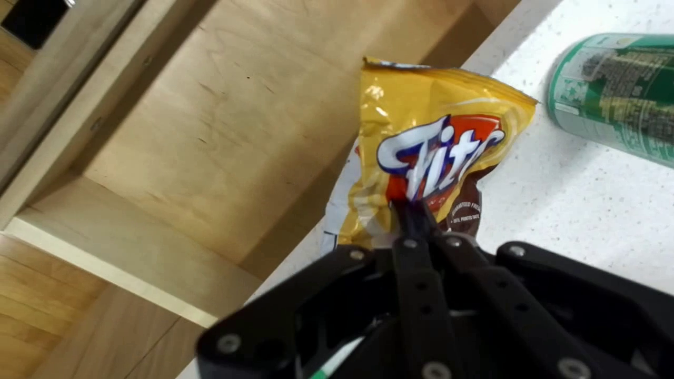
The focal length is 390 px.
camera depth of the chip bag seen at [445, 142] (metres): 0.149
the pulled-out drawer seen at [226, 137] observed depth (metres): 0.351
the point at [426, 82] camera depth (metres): 0.140
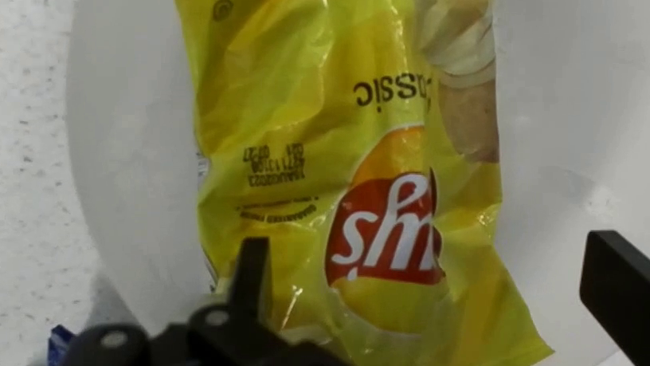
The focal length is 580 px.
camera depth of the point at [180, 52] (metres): 0.203
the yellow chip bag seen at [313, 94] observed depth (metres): 0.164
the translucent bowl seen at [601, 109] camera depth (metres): 0.261
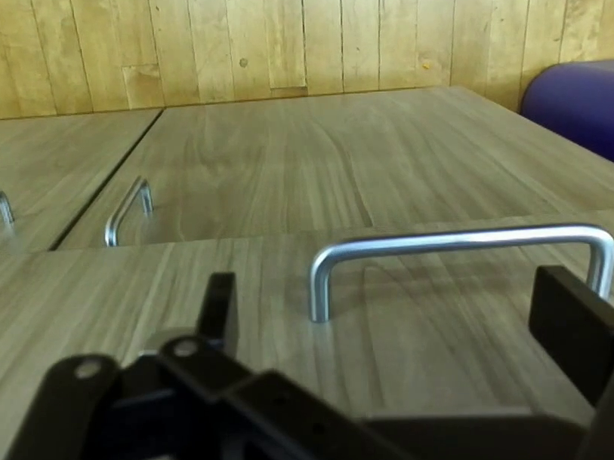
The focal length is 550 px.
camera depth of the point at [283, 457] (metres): 0.082
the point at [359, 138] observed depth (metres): 0.593
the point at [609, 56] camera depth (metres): 0.878
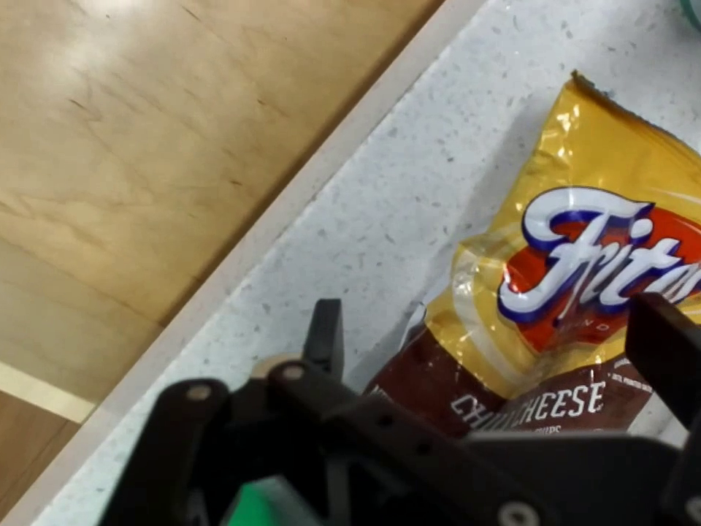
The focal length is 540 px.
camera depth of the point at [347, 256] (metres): 0.176
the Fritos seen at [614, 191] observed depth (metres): 0.152
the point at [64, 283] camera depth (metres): 0.319
